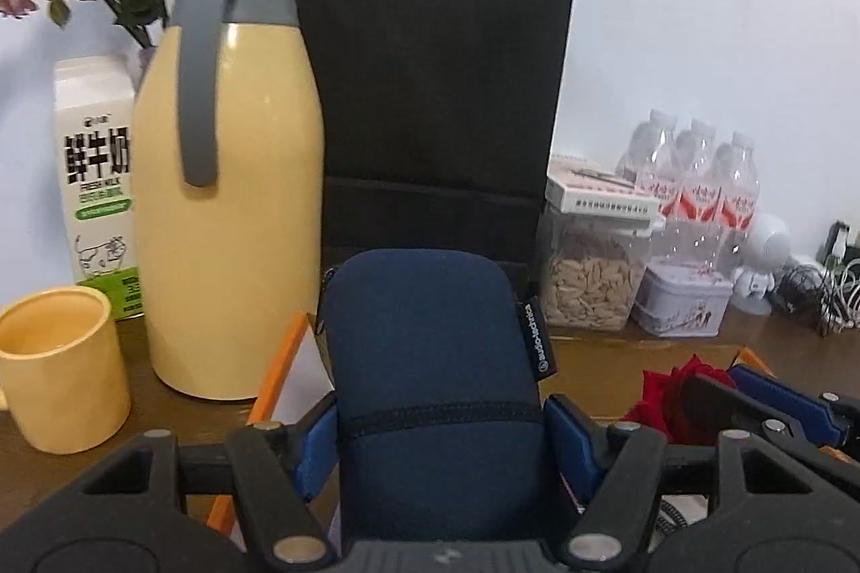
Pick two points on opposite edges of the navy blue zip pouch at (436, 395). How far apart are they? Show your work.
Actual size ≈ 5.6 cm
Opposite edges: (335, 400), (538, 390)
Apparent size = √((538 - 335)² + (400 - 390)²) = 203 px
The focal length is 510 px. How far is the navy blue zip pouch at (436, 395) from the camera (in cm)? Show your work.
Depth = focal length × actual size / apparent size = 510 × 5.6 / 203 = 14.1 cm
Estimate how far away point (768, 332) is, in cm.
54.0
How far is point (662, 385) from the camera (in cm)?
19.3
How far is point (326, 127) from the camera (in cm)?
41.2
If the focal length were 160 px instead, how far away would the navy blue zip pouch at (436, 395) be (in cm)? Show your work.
Depth = focal length × actual size / apparent size = 160 × 5.6 / 203 = 4.4 cm
